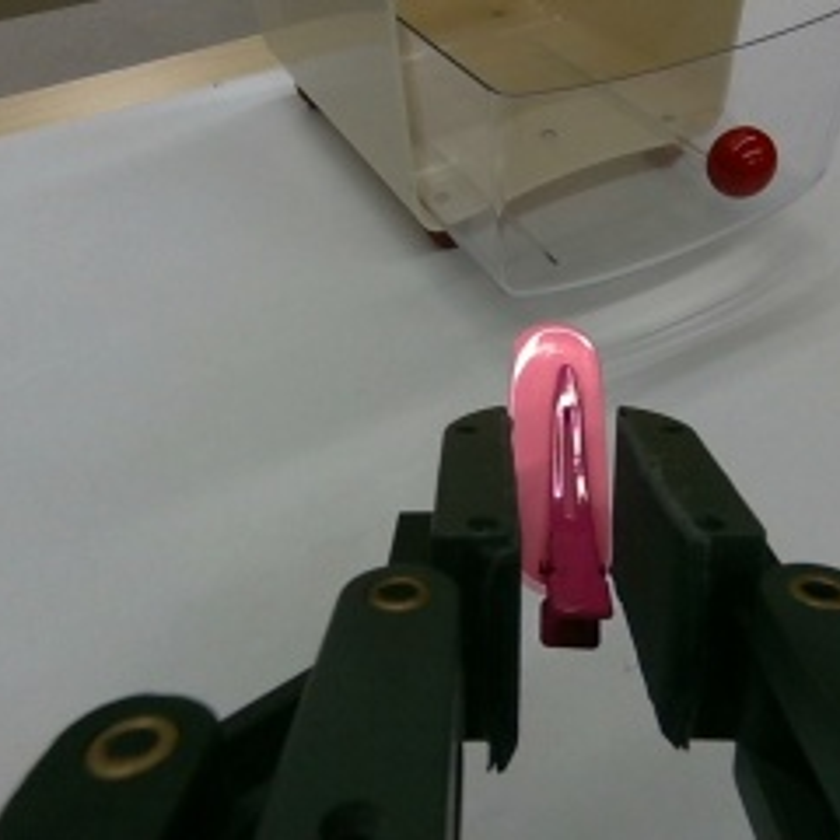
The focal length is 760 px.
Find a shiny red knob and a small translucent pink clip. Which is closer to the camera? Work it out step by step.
Shiny red knob: pixel (743, 155), depth: about 18.9 cm
Small translucent pink clip: pixel (558, 449), depth: about 10.9 cm
Comparison: 10.9 < 18.9
Answer: small translucent pink clip
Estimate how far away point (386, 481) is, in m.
0.205
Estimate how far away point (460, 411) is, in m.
0.221
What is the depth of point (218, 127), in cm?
32.9
